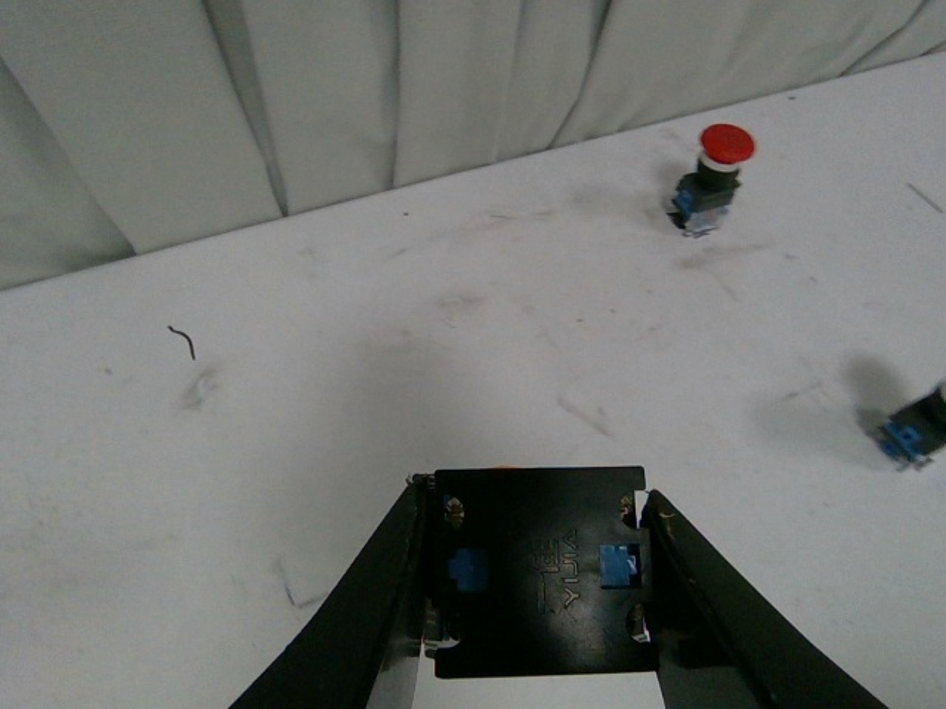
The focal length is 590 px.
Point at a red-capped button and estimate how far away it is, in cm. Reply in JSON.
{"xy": [727, 144], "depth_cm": 40.5}
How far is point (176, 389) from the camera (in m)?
0.368
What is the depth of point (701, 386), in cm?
38.4
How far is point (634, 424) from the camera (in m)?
0.367
